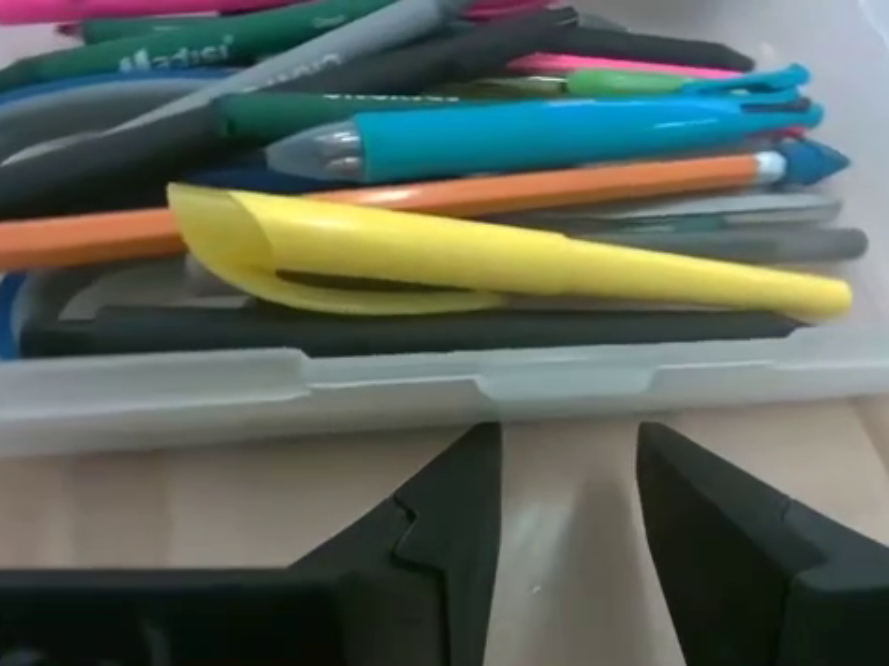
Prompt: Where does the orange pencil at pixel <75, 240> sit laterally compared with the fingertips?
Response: Just about 8.3 cm to the left.

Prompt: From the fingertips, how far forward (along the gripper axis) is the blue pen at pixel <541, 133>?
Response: Estimated 3.5 cm.

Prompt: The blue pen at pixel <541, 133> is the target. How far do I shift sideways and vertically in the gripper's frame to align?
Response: Go 0.5 cm to the left and 5.2 cm up.

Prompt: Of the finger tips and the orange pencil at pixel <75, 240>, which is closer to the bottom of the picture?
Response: The finger tips are closer to the bottom edge than the orange pencil at pixel <75, 240>.

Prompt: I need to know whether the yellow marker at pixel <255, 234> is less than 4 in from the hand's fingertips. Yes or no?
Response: yes

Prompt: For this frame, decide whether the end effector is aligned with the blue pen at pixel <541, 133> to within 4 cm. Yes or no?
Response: no

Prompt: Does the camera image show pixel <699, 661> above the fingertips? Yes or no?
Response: No.

